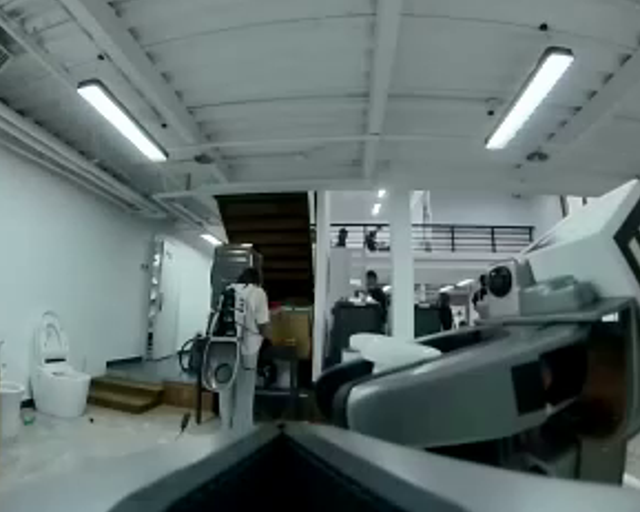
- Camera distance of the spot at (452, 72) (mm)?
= 2348
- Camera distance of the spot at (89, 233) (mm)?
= 3459
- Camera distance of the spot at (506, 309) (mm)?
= 171
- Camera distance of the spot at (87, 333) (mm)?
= 3340
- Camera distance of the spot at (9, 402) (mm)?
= 1765
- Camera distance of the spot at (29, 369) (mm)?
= 2427
